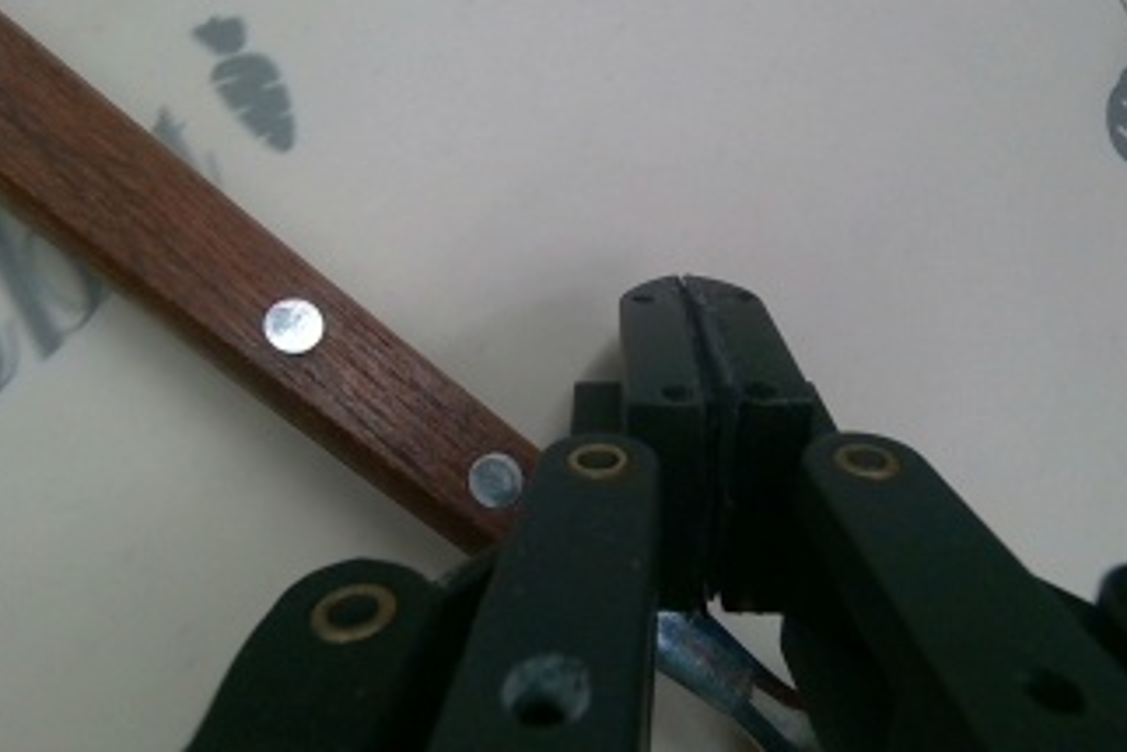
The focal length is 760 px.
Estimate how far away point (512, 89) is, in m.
0.12
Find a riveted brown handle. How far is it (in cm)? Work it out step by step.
Position in the image: (194, 264)
Edges: (137, 292), (218, 190)
Size in pixels = sqrt((218 - 137)^2 + (292 - 190)^2) = 130 px
Real size ≈ 1.4 cm
Distance from the camera = focal length * real size / size in pixels = 760 * 1.4 / 130 = 8.2 cm
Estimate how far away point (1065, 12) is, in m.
0.18
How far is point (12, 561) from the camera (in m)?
0.08
